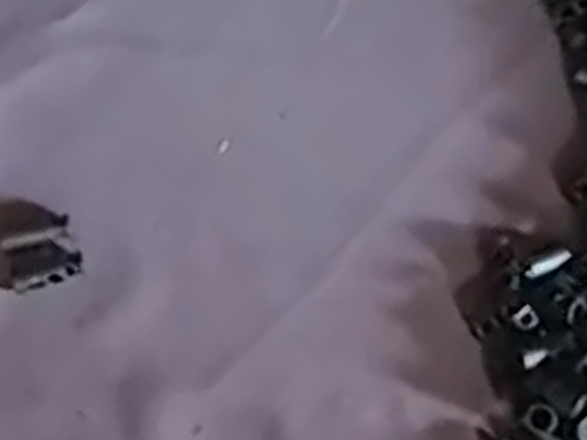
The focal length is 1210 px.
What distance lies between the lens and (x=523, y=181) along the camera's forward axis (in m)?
0.411

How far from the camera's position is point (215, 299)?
0.395 m

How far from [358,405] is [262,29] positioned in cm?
13.4

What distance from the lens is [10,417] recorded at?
1.257 ft

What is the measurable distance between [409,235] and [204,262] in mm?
68

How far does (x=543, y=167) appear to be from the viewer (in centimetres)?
41.3

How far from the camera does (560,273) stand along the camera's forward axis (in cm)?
39.6

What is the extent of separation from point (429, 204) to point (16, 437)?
0.510 ft

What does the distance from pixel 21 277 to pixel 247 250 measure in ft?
0.246

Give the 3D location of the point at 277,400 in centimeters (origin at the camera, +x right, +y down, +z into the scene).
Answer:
(-0.5, 5.8, 39.1)

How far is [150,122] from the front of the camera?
1.349 feet

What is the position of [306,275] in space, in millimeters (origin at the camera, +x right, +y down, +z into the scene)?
(4, 18, 399)

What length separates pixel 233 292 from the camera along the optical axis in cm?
39.6

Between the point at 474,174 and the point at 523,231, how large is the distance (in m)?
0.025

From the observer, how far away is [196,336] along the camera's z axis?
1.288ft

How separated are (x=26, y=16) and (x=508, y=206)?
0.177 m

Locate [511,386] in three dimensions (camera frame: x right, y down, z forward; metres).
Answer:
(0.068, 0.053, 0.387)

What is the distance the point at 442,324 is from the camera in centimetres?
39.9
